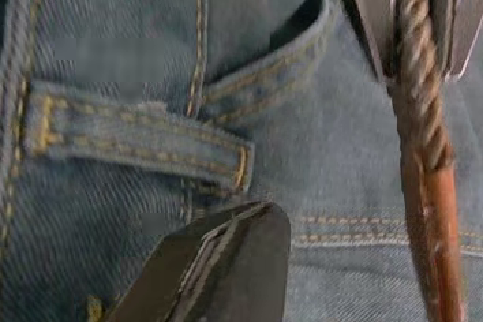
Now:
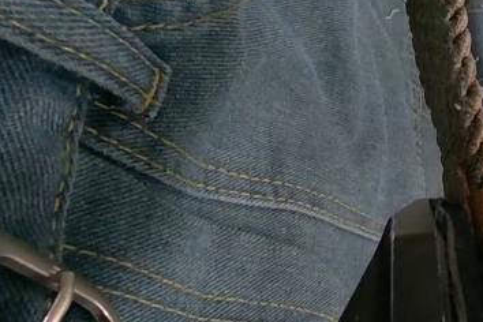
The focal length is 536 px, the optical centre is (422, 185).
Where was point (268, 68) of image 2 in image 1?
[348, 120]
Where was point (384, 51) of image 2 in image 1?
[465, 72]
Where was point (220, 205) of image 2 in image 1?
[324, 250]
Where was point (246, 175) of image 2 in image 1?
[345, 219]
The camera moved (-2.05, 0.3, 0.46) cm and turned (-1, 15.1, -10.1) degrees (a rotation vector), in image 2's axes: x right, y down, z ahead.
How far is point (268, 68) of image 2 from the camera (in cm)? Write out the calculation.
Same point in image 1: (348, 120)
Lens distortion: small
Without the rotation = (348, 120) rotated by (1, -15.1, 10.1) degrees = (210, 79)
Parallax in x = 210 - 268 = -58 px
Pixels from centre = 210 - 422 = -212 px
Depth = (focal length * move right - pixels from centre * move ahead) / parallax = (536 * (-2.05) - (-212) * 0.46) / (-58) = (-1098.8 - (-97.52)) / (-58) = -1001.28 / (-58) = 17.3 cm
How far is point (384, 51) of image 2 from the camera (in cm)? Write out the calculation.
Same point in image 1: (465, 72)
Lens distortion: small
Without the rotation = (465, 72) rotated by (1, -15.1, 10.1) degrees = (344, 58)
Parallax in x = 344 - 384 = -40 px
Pixels from centre = 344 - 422 = -78 px
Depth = (focal length * move right - pixels from centre * move ahead) / parallax = (536 * (-2.05) - (-78) * 0.46) / (-40) = (-1098.8 - (-35.88)) / (-40) = -1062.92 / (-40) = 26.6 cm
